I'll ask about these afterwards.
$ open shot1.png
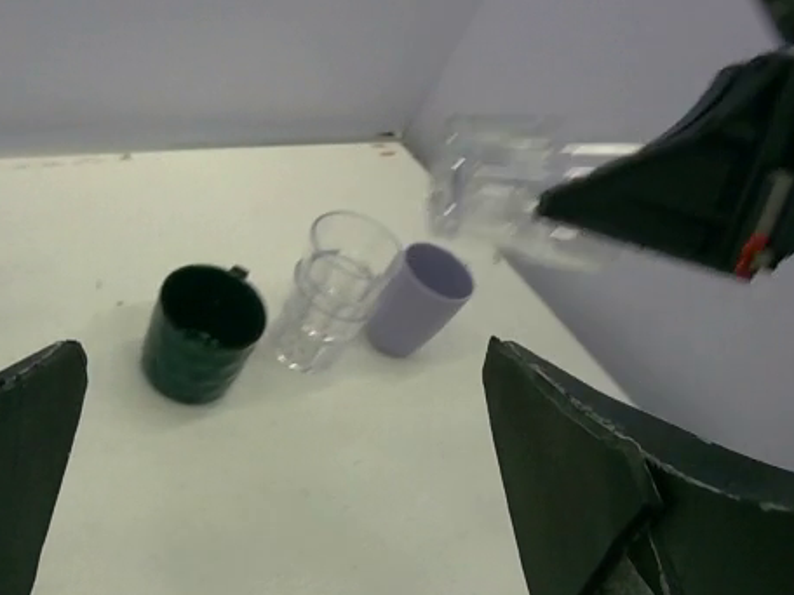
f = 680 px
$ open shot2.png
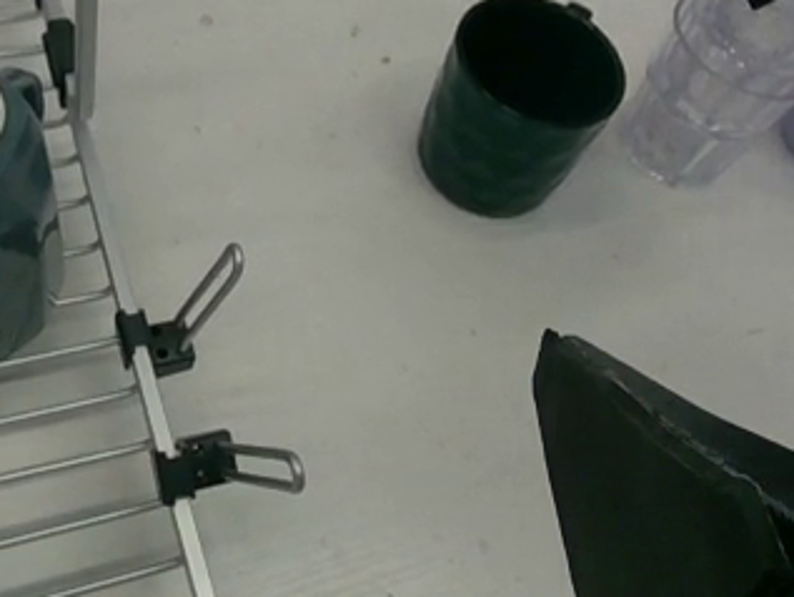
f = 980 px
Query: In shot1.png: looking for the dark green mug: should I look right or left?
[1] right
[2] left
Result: 2
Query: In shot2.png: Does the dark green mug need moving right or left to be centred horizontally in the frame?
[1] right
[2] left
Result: 2
